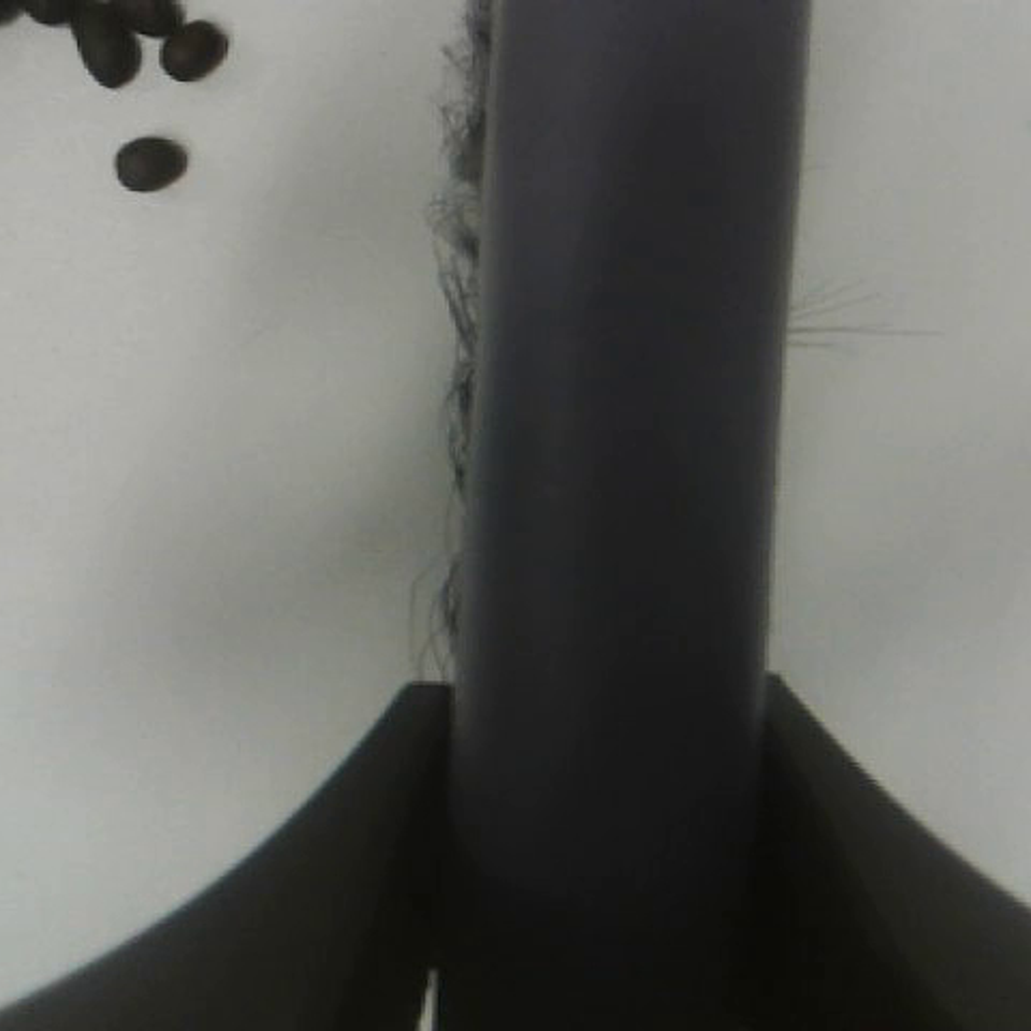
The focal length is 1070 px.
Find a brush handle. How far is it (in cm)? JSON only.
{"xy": [643, 119], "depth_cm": 9.5}
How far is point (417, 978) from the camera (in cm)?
9.9
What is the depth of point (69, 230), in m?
0.154
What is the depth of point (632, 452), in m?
0.093
